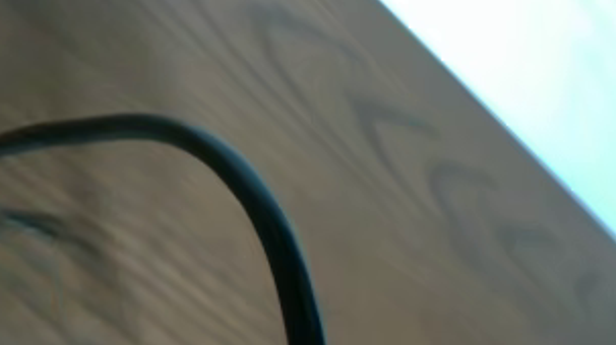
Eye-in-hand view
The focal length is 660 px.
Input: Determine the distance from the surface at (346, 143) to the surface at (342, 55).
Output: 0.071 m
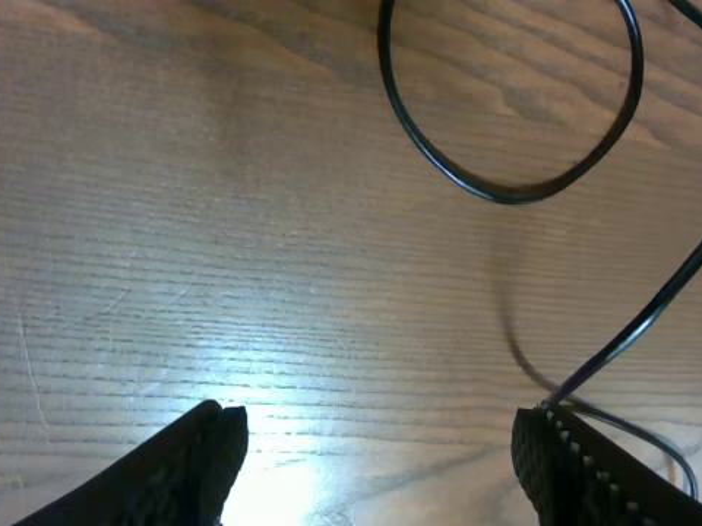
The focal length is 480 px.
Input: Determine the distance from the surface at (601, 287) to the surface at (148, 328).
Output: 0.236 m
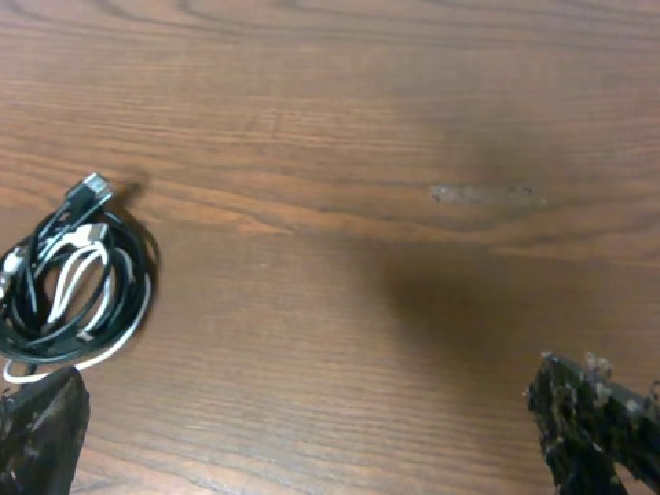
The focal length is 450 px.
Input: Determine the distance from the surface at (558, 154) to the surface at (143, 142).
Output: 0.332 m
